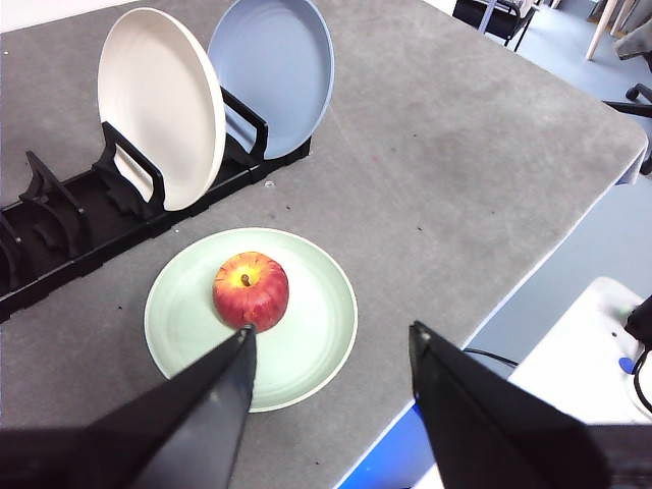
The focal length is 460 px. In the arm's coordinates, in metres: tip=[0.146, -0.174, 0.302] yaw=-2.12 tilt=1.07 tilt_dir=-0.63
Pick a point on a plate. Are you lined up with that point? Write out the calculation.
Plate: pixel (311, 346)
Spot straight below the gripper: below the image
Error right in the image ≈ 0.020 m
Error up in the image ≈ 0.152 m
Image right, in the arm's axes = (cos(yaw), sin(yaw)) = (cos(-2.12), sin(-2.12)) = (-0.522, -0.853)
Image up, in the arm's axes = (-sin(yaw), cos(yaw)) = (0.853, -0.522)
Move = error right × image right + error up × image up = 0.020 × (-0.522, -0.853) + 0.152 × (0.853, -0.522) = (0.119, -0.096) m
New position = tip + move = (0.146, -0.174) + (0.119, -0.096) = (0.265, -0.270) m
Length of the move = √(0.119² + (-0.096)²) = 0.153 m
Lined up (within 0.02 m)? 0.153 ≥ 0.02, so no
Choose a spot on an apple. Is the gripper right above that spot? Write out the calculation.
Apple: pixel (251, 290)
Spot straight below the gripper: below the image
Error right in the image ≈ -0.041 m
Error up in the image ≈ 0.176 m
Image right, in the arm's axes = (cos(yaw), sin(yaw)) = (cos(-2.12), sin(-2.12)) = (-0.522, -0.853)
Image up, in the arm's axes = (-sin(yaw), cos(yaw)) = (0.853, -0.522)
Move = error right × image right + error up × image up = -0.041 × (-0.522, -0.853) + 0.176 × (0.853, -0.522) = (0.172, -0.057) m
New position = tip + move = (0.146, -0.174) + (0.172, -0.057) = (0.318, -0.231) m
Length of the move = √(0.172² + (-0.057)²) = 0.181 m
Lined up (within 0.02 m)? 0.181 ≥ 0.02, so no
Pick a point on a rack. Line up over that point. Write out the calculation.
Rack: pixel (60, 228)
Spot straight below the gripper: below the image
Error right in the image ≈ -0.243 m
Error up in the image ≈ 0.258 m
Image right, in the arm's axes = (cos(yaw), sin(yaw)) = (cos(-2.12), sin(-2.12)) = (-0.522, -0.853)
Image up, in the arm's axes = (-sin(yaw), cos(yaw)) = (0.853, -0.522)
Move = error right × image right + error up × image up = -0.243 × (-0.522, -0.853) + 0.258 × (0.853, -0.522) = (0.347, 0.073) m
New position = tip + move = (0.146, -0.174) + (0.347, 0.073) = (0.493, -0.101) m
Length of the move = √(0.347² + 0.073²) = 0.355 m
Lined up already (within 0.02 m)? 0.355 ≥ 0.02, so no
